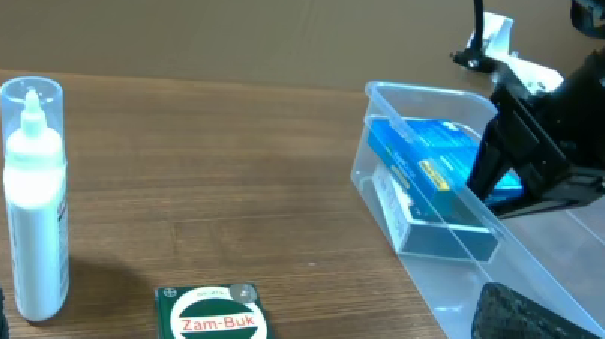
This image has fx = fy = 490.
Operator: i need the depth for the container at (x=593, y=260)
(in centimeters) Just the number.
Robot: 35.6
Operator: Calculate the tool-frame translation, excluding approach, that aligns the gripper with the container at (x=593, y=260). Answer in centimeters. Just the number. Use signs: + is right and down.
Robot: [+25.8, +16.7]
